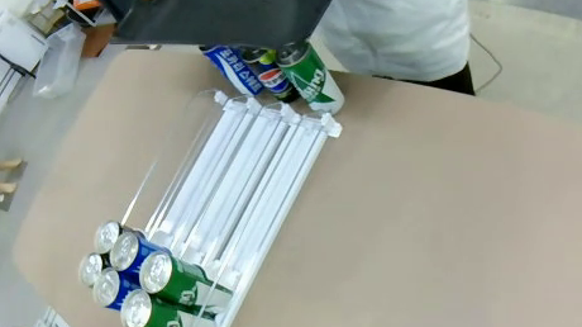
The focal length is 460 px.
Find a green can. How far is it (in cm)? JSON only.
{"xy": [299, 62], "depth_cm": 57.0}
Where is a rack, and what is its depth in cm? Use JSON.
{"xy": [227, 203], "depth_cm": 69.7}
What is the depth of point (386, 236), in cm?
57.3
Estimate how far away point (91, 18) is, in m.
3.034
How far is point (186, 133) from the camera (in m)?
0.806
